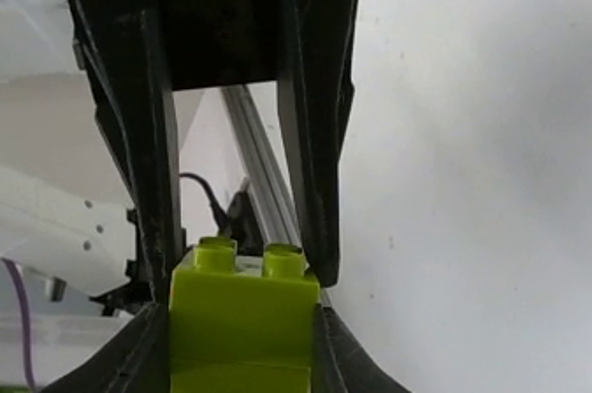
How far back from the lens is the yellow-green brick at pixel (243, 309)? 14.8 centimetres.
